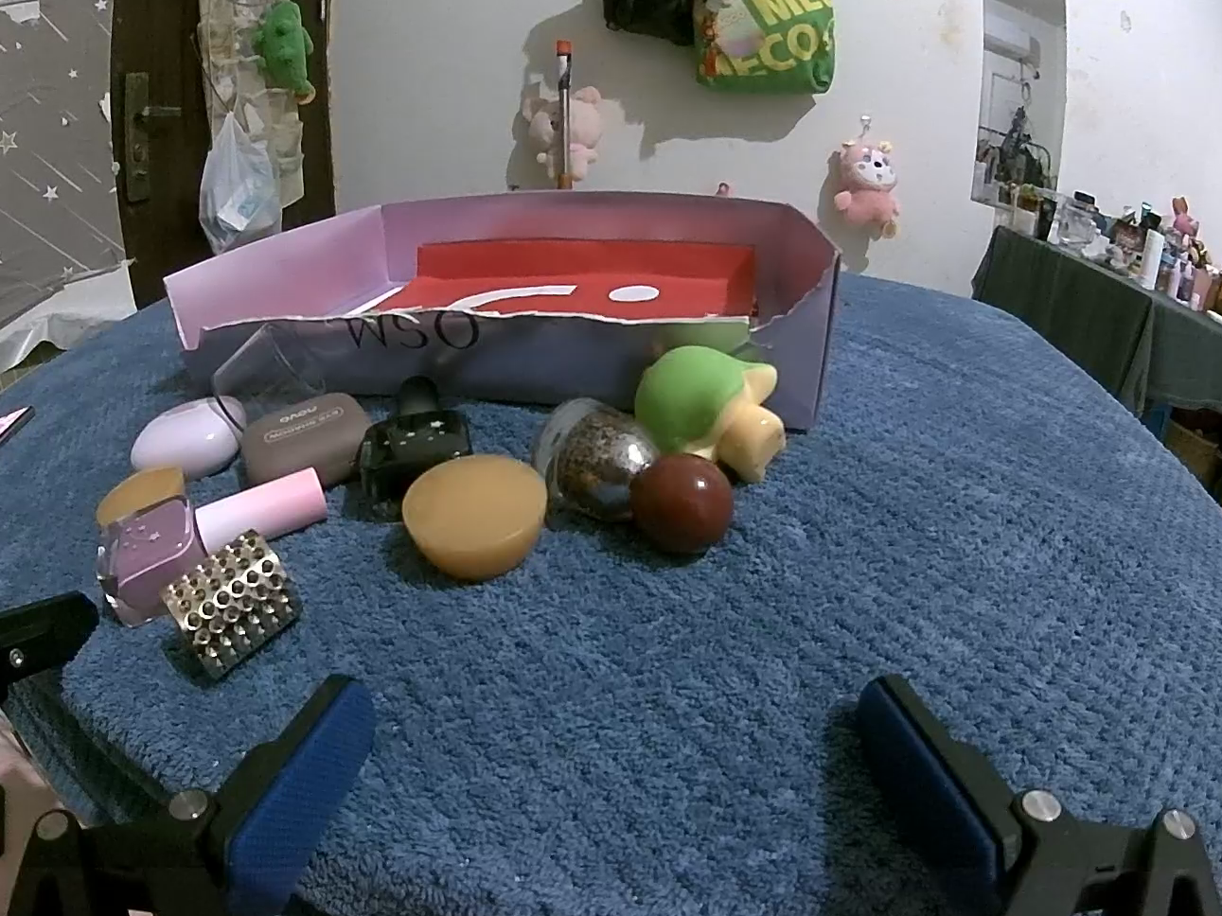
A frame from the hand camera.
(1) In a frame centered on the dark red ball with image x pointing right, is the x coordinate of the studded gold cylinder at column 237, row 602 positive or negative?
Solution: Negative
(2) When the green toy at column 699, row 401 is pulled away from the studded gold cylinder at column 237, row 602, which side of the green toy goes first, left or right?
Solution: Right
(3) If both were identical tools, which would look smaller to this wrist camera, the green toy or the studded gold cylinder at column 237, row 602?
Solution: The green toy
